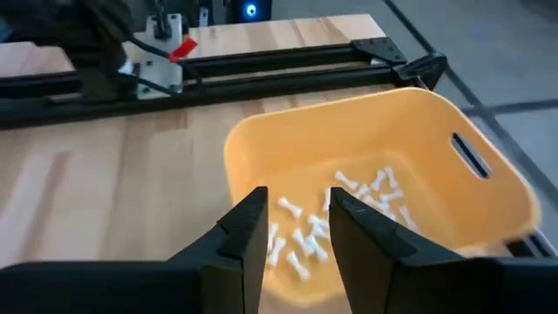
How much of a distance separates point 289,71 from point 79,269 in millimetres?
374

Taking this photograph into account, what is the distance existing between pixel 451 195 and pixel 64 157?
38.8cm

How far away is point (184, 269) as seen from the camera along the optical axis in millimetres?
34

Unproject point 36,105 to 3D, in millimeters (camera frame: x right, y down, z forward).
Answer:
(-270, -56, 312)

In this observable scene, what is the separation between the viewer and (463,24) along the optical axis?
2080mm

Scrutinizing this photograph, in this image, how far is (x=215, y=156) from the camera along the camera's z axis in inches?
11.92

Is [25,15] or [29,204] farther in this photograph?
[29,204]

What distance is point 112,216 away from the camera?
0.258m

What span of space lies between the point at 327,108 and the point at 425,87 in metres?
0.196

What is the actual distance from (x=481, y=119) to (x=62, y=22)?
179.5cm

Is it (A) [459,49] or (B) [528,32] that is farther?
(B) [528,32]

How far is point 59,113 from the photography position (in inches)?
12.37

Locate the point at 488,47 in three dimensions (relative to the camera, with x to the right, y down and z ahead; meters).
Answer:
(1.444, -0.738, 1.908)

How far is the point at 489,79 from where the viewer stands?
1.702 meters

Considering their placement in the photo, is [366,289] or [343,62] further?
[343,62]

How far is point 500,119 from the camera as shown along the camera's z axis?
149.5 centimetres

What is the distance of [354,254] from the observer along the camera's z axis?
0.081 m

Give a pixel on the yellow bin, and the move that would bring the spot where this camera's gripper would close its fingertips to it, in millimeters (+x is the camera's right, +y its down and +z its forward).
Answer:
[410, 130], offset (122, -44, 172)
